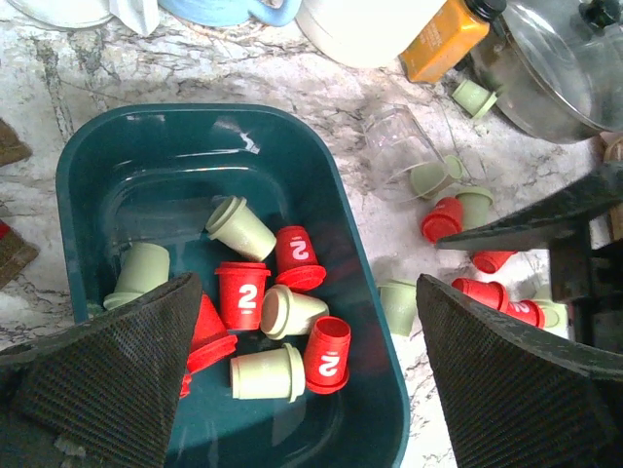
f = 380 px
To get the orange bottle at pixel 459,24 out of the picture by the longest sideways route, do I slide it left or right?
Left
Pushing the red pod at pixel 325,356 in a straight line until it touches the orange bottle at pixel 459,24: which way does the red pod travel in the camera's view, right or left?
Right
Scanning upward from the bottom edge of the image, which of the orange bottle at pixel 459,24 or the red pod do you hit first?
The red pod
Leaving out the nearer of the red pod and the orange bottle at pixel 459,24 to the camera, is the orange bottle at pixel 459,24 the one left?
Yes
